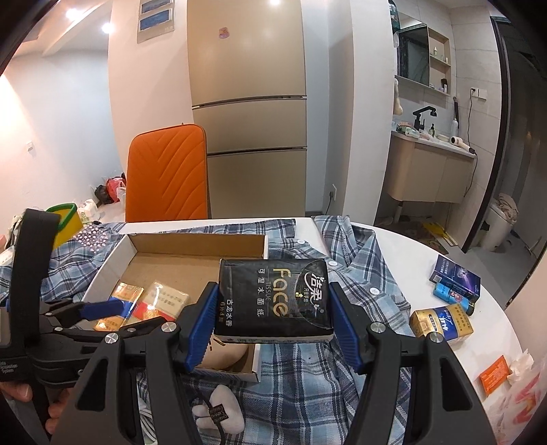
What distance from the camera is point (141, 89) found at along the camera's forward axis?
1.048 metres

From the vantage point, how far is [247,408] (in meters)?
0.132

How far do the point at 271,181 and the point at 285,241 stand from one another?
0.717m

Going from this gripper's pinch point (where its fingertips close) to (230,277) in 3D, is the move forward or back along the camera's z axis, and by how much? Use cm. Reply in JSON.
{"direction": "back", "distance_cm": 1.9}

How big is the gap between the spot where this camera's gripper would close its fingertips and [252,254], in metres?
0.171

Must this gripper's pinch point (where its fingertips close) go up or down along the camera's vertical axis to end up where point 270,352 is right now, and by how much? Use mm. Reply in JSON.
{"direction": "down", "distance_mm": 87}

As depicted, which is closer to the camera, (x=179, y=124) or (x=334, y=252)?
(x=334, y=252)

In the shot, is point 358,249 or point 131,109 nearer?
point 358,249

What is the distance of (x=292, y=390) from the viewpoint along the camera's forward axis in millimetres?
152

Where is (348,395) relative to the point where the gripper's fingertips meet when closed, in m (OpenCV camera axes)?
(0.066, 0.111, 0.007)

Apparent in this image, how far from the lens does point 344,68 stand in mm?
835

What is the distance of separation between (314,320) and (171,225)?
38.6 cm

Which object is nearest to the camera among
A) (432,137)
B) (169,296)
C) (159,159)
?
(169,296)

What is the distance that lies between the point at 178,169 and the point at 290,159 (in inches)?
21.99

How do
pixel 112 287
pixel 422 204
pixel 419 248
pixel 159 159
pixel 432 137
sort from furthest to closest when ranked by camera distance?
pixel 422 204 → pixel 432 137 → pixel 159 159 → pixel 419 248 → pixel 112 287

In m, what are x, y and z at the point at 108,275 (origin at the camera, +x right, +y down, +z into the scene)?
(-0.245, 0.066, 0.237)

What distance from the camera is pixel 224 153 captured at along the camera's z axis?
91.8 cm

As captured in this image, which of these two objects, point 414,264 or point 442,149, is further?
point 442,149

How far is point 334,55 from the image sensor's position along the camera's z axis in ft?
3.012

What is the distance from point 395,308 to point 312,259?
0.152 meters

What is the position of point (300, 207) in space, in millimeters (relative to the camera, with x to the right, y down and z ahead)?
(144, -120, 1096)

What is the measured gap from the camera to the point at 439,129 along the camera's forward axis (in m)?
1.164

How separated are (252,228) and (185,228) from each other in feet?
0.441

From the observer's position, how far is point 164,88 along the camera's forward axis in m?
1.081

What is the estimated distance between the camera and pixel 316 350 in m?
0.184

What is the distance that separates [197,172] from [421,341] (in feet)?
1.851

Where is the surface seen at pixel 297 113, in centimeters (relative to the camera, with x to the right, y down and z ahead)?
(10.5, -51.7, 81.7)
